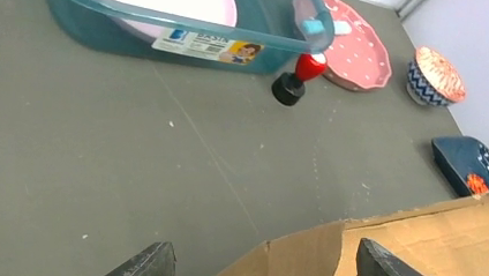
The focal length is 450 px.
Which horizontal direction, as seen in the wrist camera image, should the white sticker be moved so it's aligned with the gripper?
right

Hey, if I nudge the gripper 250 millimeters forward, are the fingertips going to end up short of the white sticker? Answer yes or no.
yes

